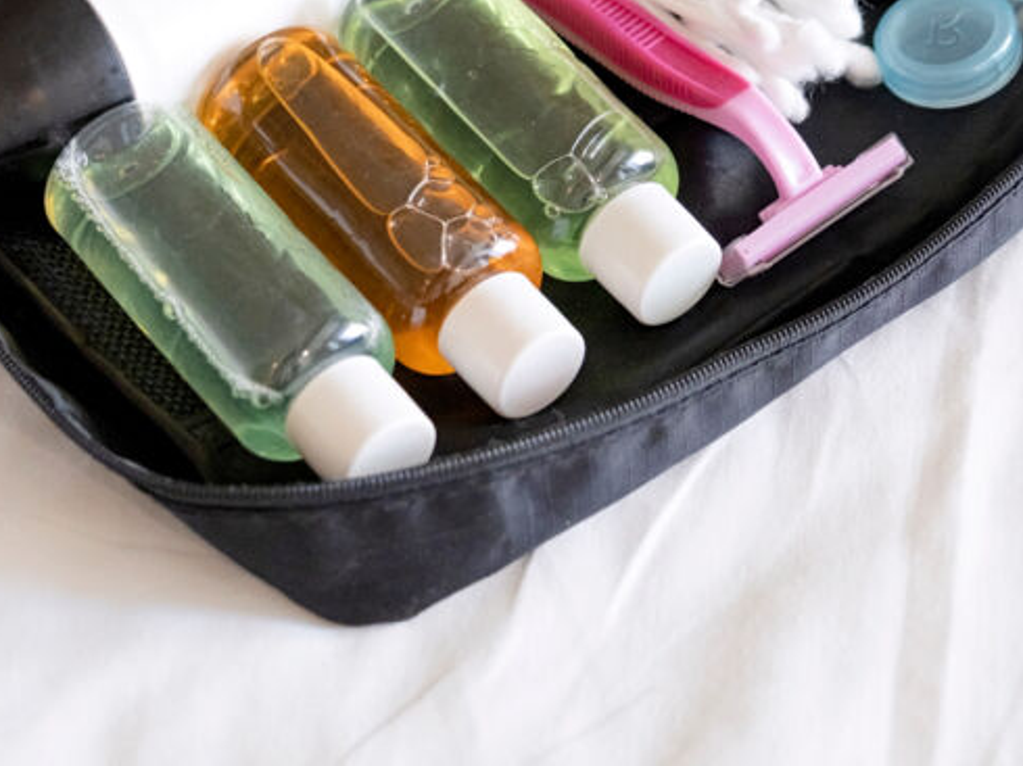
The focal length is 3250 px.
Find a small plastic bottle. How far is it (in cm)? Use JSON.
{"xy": [395, 220], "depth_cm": 62.3}
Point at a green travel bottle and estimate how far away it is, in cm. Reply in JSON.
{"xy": [234, 295], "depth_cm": 60.9}
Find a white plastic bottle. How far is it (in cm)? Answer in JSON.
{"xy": [145, 9], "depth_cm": 64.2}
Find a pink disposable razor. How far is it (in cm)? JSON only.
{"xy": [679, 84], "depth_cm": 65.9}
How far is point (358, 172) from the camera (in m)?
0.630
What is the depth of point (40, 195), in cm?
64.6
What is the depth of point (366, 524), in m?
0.588
